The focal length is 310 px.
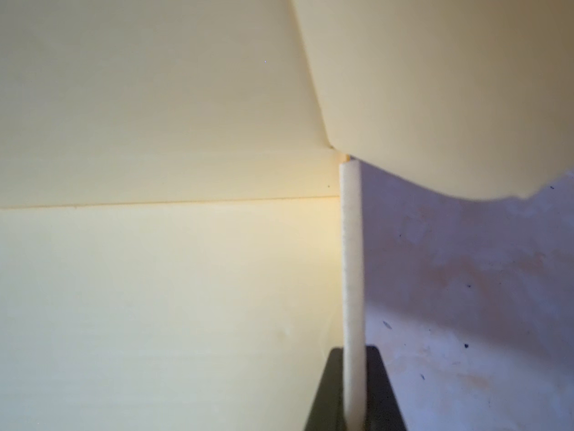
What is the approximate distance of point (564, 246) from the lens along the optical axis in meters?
0.16

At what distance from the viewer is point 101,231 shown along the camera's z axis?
0.16 m

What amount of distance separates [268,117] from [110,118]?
1.37 inches

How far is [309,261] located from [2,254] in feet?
0.46

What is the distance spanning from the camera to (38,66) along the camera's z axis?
0.197ft

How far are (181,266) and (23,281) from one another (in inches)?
2.88

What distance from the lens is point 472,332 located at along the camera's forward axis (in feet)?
0.56

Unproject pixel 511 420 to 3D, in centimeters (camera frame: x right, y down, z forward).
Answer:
(11.9, 10.3, 15.0)

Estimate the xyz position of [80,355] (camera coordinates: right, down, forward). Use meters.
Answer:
(-0.081, 0.052, 0.149)

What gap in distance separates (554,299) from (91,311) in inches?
9.19

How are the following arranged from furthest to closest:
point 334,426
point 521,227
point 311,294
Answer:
point 521,227 → point 311,294 → point 334,426

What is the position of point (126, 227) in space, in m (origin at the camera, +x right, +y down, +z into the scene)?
(-0.068, 0.004, 0.153)

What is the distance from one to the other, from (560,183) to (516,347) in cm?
10.2

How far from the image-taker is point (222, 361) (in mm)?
127

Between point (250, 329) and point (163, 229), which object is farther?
point (163, 229)

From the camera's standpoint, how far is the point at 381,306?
20.3cm

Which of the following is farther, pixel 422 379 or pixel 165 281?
pixel 422 379

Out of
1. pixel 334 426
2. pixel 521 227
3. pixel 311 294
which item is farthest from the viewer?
pixel 521 227

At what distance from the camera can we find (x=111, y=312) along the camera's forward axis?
0.15 metres

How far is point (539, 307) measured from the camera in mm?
156

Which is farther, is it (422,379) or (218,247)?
(422,379)

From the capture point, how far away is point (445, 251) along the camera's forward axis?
19.2cm

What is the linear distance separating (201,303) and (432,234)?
5.91 inches
